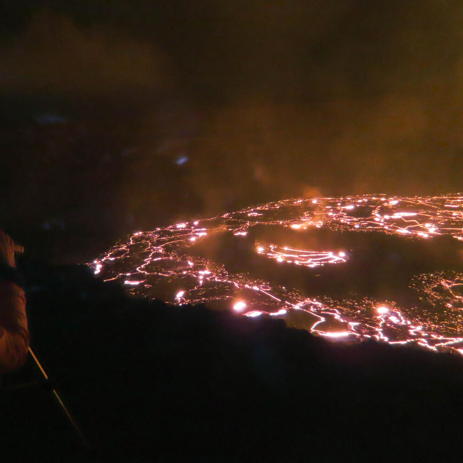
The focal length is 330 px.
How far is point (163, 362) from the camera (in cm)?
153.7
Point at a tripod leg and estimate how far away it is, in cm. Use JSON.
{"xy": [61, 404], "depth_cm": 118.3}
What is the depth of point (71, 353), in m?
1.617
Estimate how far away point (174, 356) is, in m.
1.560
